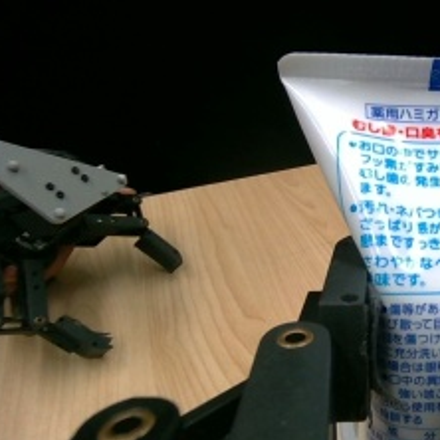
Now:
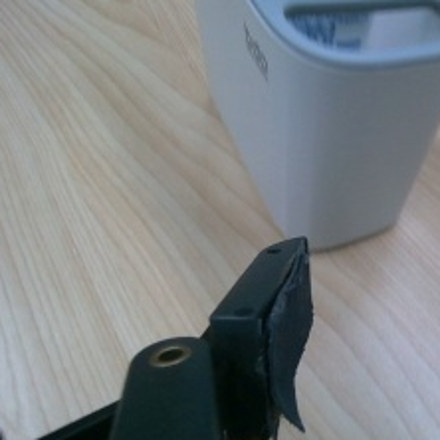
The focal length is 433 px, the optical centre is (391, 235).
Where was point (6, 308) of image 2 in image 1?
out of view
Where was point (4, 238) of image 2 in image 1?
out of view
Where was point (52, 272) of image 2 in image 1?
out of view
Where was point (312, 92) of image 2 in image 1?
out of view
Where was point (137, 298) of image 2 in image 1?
out of view
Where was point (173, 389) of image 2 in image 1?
on the gripper
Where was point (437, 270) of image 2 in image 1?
out of view
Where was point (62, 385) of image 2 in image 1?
out of view
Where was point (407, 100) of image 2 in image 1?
out of view
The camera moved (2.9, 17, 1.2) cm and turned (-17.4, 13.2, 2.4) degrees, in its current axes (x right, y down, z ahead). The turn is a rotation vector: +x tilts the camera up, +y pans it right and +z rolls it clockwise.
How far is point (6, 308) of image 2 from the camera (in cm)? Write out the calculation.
In image 1: out of view, so can't triangulate
Depth ≈ 17.1 cm
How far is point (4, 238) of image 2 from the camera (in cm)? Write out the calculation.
In image 1: out of view, so can't triangulate
Depth ≈ 18.7 cm
